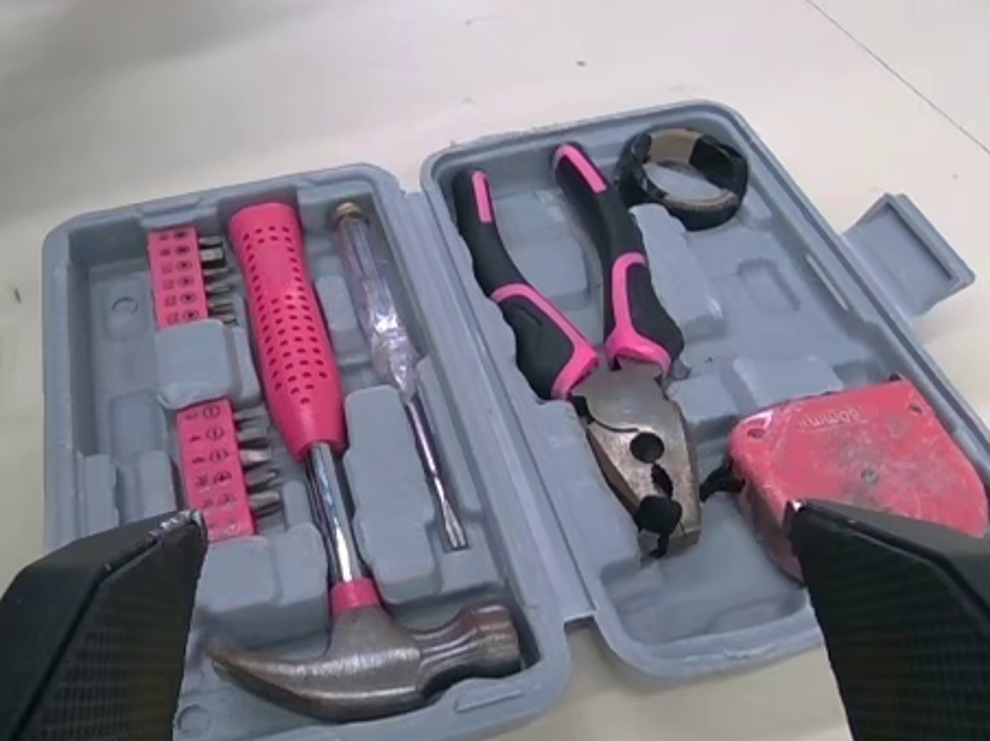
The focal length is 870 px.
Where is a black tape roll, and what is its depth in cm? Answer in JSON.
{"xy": [687, 149], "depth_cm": 31.1}
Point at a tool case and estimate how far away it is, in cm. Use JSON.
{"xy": [794, 309], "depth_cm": 26.8}
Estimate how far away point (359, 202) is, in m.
0.298
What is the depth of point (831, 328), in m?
0.261
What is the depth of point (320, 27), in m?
0.402
